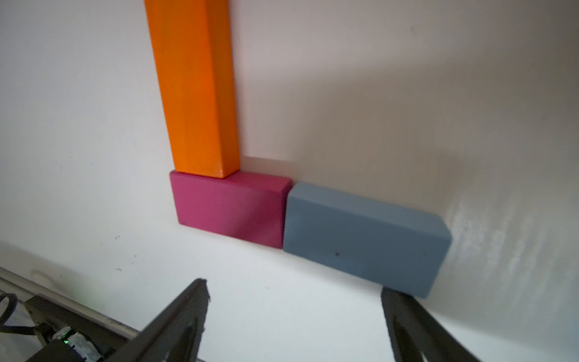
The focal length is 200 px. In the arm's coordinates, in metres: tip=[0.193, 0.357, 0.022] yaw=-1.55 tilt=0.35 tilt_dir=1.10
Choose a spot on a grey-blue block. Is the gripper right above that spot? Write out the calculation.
Grey-blue block: pixel (364, 234)
Where the gripper would land: (301, 269)
Offset right in the picture ≈ 0.029 m
Offset up in the picture ≈ 0.034 m
Picture right, in the arm's axes = (cos(yaw), sin(yaw)) = (cos(-1.55), sin(-1.55)) = (0.021, -1.000)
Picture up, in the arm's axes = (-sin(yaw), cos(yaw)) = (1.000, 0.021)
Move = offset right × picture right + offset up × picture up = 0.029 × (0.021, -1.000) + 0.034 × (1.000, 0.021) = (0.035, -0.028) m
Goal = tip + move = (0.193, 0.357) + (0.035, -0.028) = (0.228, 0.329) m
Length of the move = √(0.035² + (-0.028)²) = 0.045 m
Lined up (within 0.02 m)? 0.045 ≥ 0.02, so no
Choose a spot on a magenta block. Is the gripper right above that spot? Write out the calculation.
Magenta block: pixel (228, 210)
Where the gripper would land: (301, 269)
Offset right in the picture ≈ -0.033 m
Offset up in the picture ≈ 0.034 m
Picture right, in the arm's axes = (cos(yaw), sin(yaw)) = (cos(-1.55), sin(-1.55)) = (0.021, -1.000)
Picture up, in the arm's axes = (-sin(yaw), cos(yaw)) = (1.000, 0.021)
Move = offset right × picture right + offset up × picture up = -0.033 × (0.021, -1.000) + 0.034 × (1.000, 0.021) = (0.033, 0.034) m
Goal = tip + move = (0.193, 0.357) + (0.033, 0.034) = (0.226, 0.391) m
Length of the move = √(0.033² + 0.034²) = 0.047 m
Lined up (within 0.02 m)? 0.047 ≥ 0.02, so no
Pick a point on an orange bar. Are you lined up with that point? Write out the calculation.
Orange bar: pixel (193, 88)
Where the gripper would land: (301, 269)
Offset right in the picture ≈ -0.044 m
Offset up in the picture ≈ 0.085 m
Picture right, in the arm's axes = (cos(yaw), sin(yaw)) = (cos(-1.55), sin(-1.55)) = (0.021, -1.000)
Picture up, in the arm's axes = (-sin(yaw), cos(yaw)) = (1.000, 0.021)
Move = offset right × picture right + offset up × picture up = -0.044 × (0.021, -1.000) + 0.085 × (1.000, 0.021) = (0.084, 0.046) m
Goal = tip + move = (0.193, 0.357) + (0.084, 0.046) = (0.277, 0.403) m
Length of the move = √(0.084² + 0.046²) = 0.096 m
Lined up (within 0.02 m)? 0.096 ≥ 0.02, so no
